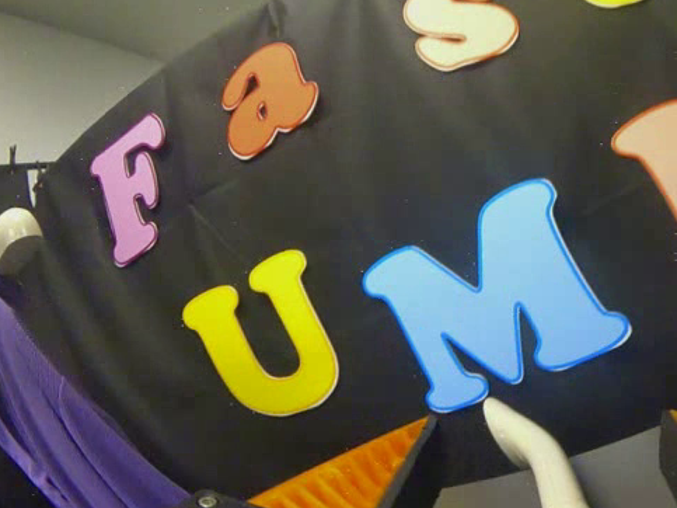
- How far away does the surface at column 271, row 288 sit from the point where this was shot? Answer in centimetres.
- Somewhere near 84.1 cm.
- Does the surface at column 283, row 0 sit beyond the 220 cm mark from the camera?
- No
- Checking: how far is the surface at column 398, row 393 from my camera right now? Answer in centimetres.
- Somewhere near 72.4 cm.
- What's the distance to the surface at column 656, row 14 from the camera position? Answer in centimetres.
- The camera is 55.0 cm from the surface at column 656, row 14.
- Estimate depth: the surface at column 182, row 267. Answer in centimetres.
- I'd say 93.8 cm.
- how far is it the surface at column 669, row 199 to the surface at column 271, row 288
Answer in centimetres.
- My estimate is 69.3 cm.
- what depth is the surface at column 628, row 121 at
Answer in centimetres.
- Approximately 57.2 cm.
